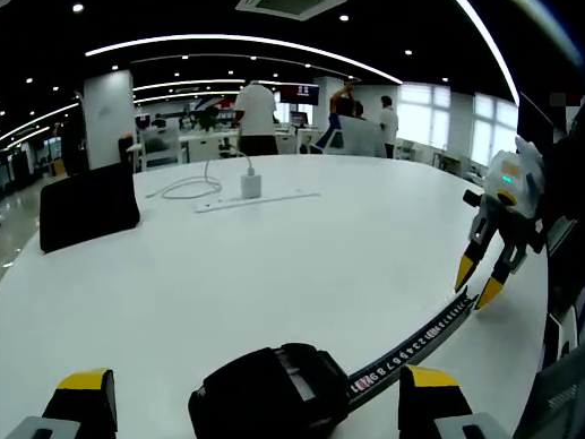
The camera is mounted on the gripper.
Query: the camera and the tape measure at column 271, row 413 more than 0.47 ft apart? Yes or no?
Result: No
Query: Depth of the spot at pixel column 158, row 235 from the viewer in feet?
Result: 1.2
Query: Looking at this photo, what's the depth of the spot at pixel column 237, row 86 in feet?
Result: 18.5
